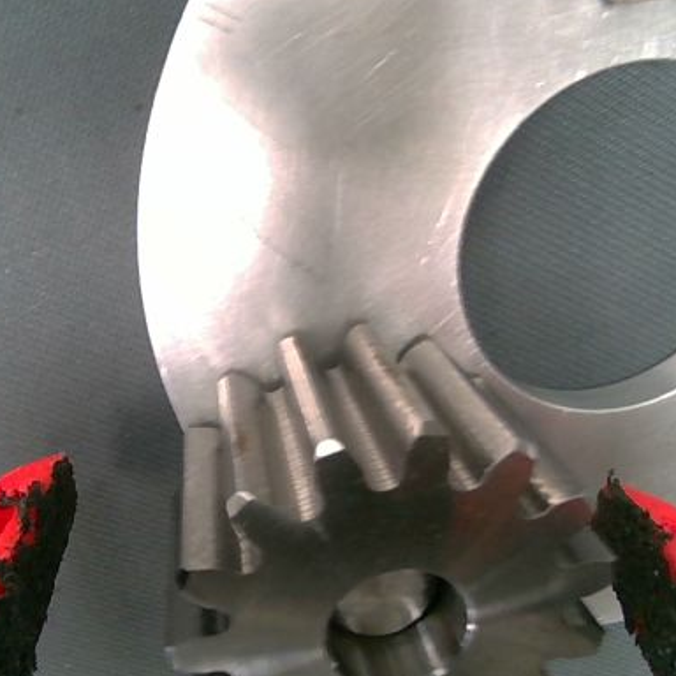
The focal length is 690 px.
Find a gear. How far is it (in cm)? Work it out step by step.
Location: (374, 594)
Edge pixels: (180, 535), (592, 535)
Size in the image = 592 − 180 = 412 px
Physical size ≈ 4.7 cm
Depth = focal length × physical size / size in the image = 690 × 4.7 / 412 = 7.9 cm
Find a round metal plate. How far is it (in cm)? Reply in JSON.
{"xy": [367, 48], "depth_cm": 8.6}
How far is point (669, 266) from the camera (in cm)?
10.9
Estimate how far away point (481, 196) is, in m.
0.101
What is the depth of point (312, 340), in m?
0.099
